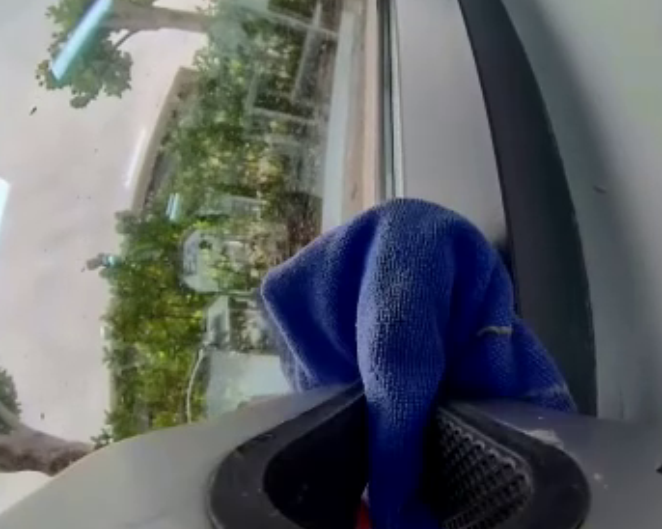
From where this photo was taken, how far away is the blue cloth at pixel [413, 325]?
3 in.
